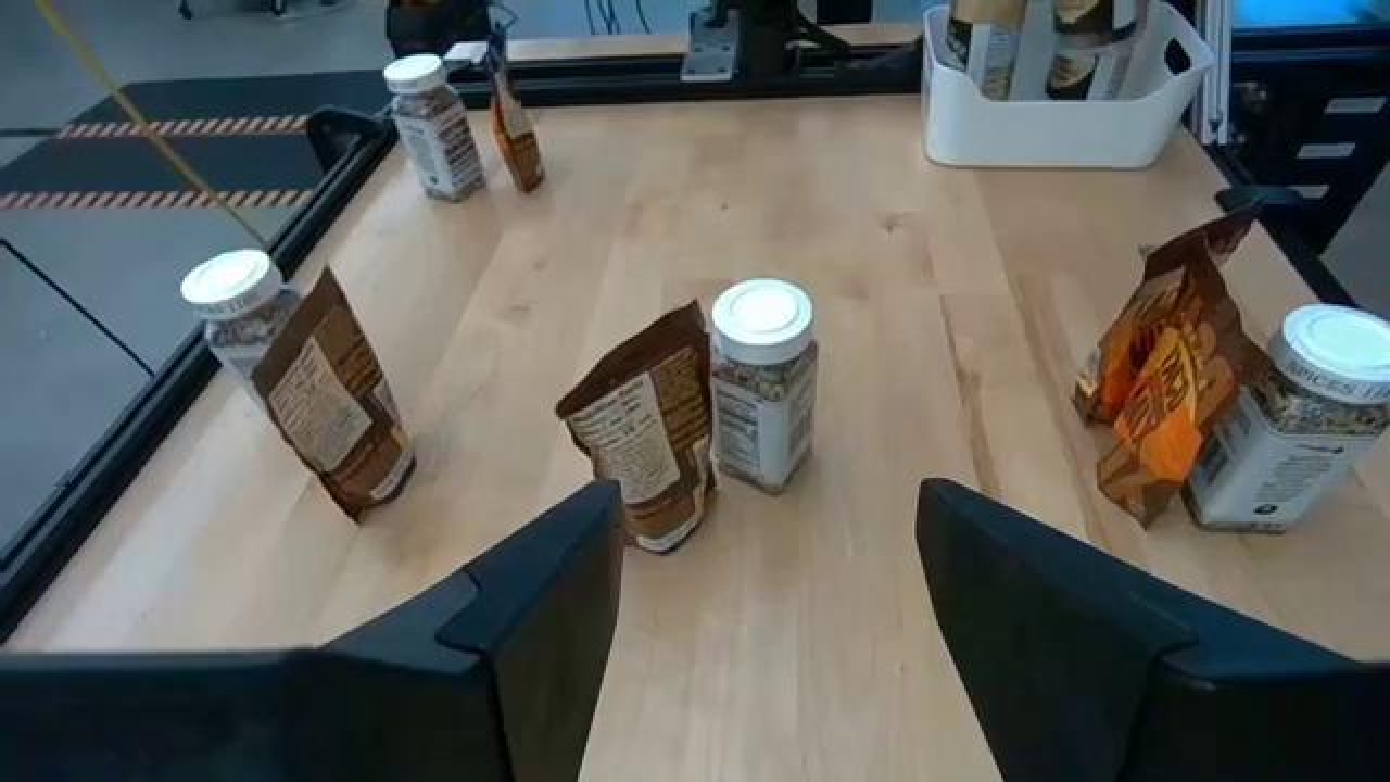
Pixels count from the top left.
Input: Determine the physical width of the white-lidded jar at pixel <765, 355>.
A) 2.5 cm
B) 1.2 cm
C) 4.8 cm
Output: C) 4.8 cm
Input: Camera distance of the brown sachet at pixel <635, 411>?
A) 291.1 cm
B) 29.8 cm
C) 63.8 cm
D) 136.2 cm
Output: B) 29.8 cm
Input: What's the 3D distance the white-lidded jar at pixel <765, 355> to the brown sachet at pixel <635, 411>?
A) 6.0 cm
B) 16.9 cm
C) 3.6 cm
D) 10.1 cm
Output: A) 6.0 cm
